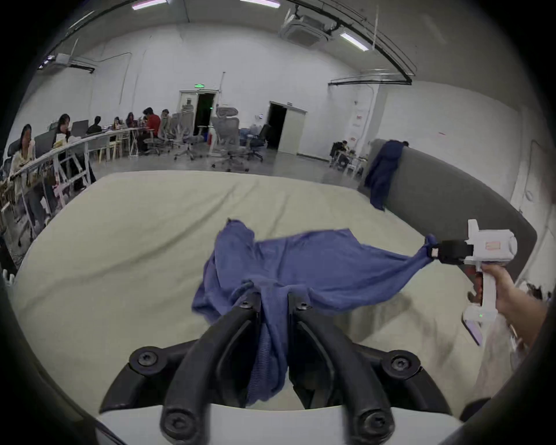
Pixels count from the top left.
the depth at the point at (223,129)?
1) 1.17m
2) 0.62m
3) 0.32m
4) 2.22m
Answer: 4) 2.22m
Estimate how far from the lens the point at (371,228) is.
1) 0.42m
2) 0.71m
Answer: 2) 0.71m
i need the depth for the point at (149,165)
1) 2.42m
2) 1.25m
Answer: 1) 2.42m
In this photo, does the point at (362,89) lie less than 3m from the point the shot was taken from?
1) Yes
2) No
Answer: 2) No
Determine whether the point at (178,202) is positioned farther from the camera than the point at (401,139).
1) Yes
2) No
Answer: 2) No
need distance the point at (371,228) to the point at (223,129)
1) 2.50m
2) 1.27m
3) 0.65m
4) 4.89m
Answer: 1) 2.50m
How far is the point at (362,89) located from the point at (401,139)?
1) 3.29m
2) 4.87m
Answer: 1) 3.29m
